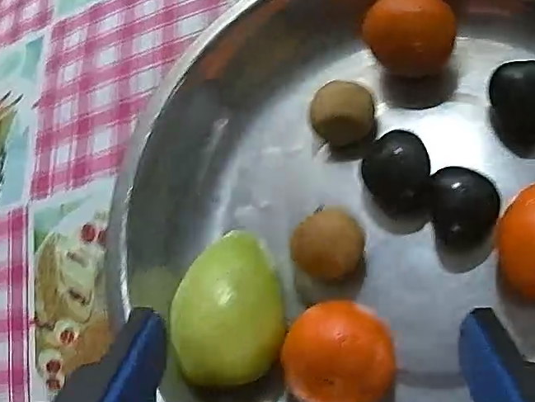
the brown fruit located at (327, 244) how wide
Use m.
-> 0.025 m
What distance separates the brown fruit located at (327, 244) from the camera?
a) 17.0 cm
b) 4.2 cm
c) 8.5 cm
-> a
